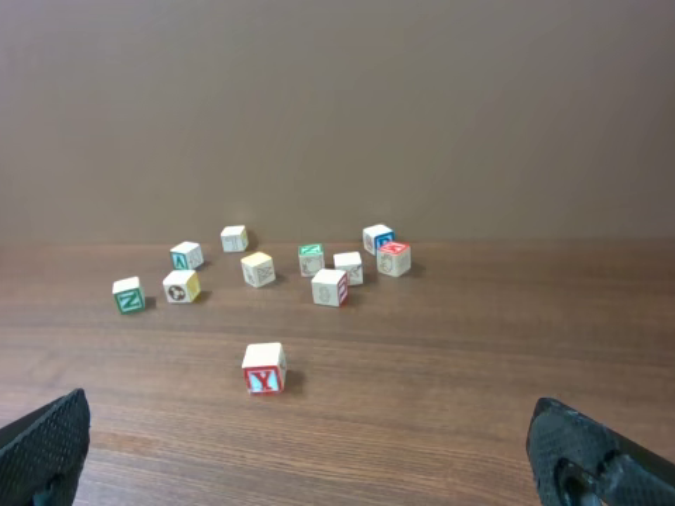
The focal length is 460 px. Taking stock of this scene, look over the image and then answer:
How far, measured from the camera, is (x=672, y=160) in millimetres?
533

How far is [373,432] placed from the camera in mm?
337

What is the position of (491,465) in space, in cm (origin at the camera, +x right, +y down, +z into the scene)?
(10.0, 13.9, 30.4)

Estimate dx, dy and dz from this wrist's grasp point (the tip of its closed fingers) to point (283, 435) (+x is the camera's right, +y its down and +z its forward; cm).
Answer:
(-3.5, 10.2, 24.6)

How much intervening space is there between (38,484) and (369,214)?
0.574 metres

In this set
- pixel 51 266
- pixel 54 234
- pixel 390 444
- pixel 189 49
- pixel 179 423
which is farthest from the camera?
pixel 54 234

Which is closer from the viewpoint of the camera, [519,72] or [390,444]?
[390,444]

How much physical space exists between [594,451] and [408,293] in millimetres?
438

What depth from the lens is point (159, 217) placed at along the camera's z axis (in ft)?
2.313

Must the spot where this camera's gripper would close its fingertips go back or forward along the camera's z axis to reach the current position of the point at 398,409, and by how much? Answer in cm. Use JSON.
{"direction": "forward", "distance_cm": 26.1}

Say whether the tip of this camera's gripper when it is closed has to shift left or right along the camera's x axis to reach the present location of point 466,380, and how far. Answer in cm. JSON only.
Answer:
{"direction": "right", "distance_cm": 11.0}

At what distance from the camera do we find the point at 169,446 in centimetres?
33.9

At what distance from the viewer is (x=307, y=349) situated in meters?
0.435

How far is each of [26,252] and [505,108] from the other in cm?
78.0

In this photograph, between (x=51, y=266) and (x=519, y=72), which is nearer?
(x=519, y=72)

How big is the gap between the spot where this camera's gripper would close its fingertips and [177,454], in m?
0.287

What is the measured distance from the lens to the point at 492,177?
1.907ft

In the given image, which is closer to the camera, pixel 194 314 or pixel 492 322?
pixel 492 322

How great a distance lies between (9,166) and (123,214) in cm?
21.7

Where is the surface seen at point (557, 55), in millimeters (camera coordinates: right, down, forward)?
(239, -215, 509)

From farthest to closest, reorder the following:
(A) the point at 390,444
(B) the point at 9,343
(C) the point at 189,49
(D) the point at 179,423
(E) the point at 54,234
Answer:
(E) the point at 54,234 → (C) the point at 189,49 → (B) the point at 9,343 → (D) the point at 179,423 → (A) the point at 390,444

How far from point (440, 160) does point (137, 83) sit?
427 millimetres

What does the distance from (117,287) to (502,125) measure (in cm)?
49.7

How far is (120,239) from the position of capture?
74.0 centimetres

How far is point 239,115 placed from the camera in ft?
1.995

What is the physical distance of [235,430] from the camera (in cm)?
34.9

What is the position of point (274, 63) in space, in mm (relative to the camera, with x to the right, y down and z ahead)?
(-80, -238, 569)
